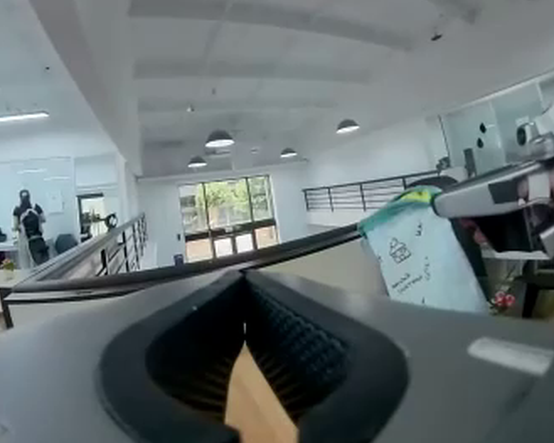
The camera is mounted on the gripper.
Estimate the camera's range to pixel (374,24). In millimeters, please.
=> 3581
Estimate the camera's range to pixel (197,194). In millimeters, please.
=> 6652
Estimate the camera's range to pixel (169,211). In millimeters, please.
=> 6470
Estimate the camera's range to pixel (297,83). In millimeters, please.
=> 5107
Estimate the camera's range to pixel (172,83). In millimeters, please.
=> 4064
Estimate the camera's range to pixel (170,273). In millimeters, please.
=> 769
